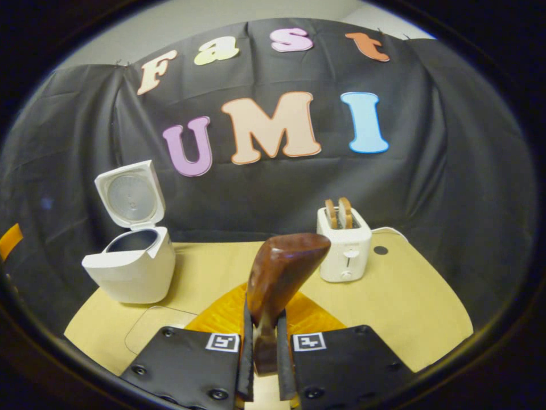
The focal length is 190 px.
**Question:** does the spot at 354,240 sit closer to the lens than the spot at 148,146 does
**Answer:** Yes

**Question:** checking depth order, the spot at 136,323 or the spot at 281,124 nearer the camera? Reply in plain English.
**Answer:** When the spot at 136,323 and the spot at 281,124 are compared by distance to the camera, the closer is the spot at 136,323.

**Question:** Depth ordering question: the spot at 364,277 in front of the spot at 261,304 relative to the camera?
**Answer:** No

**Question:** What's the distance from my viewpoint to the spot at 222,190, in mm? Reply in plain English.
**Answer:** From the look of it, the spot at 222,190 is 762 mm from the camera.

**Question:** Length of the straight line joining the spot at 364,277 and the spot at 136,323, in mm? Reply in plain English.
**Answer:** The distance from the spot at 364,277 to the spot at 136,323 is 657 mm.

